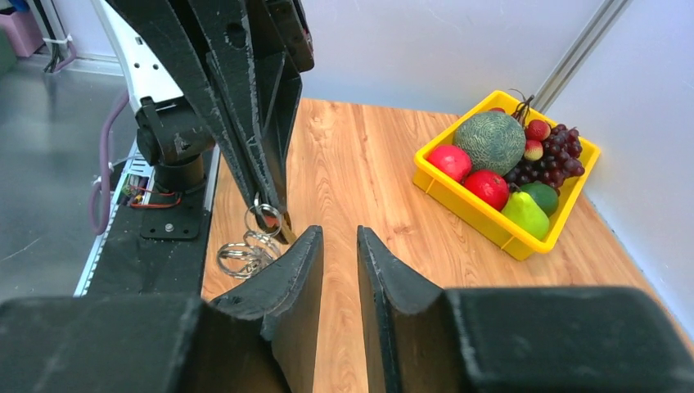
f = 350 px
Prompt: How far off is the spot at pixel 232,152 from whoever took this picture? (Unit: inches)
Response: 6.1 in

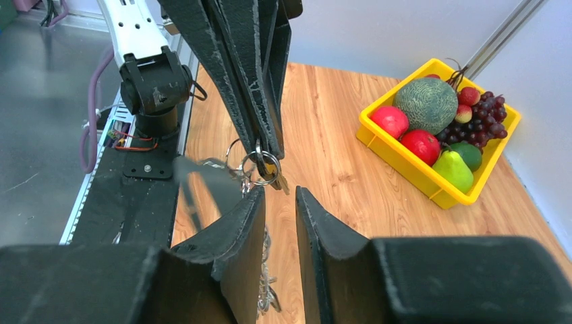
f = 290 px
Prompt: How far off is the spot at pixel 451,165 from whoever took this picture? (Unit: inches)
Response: 19.5 in

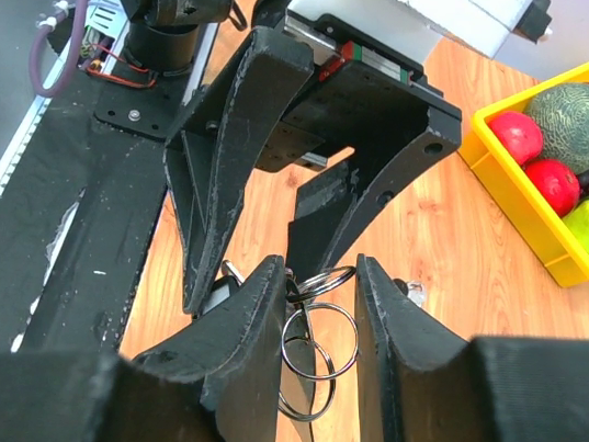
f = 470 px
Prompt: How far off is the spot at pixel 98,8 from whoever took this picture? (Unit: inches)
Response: 19.8 in

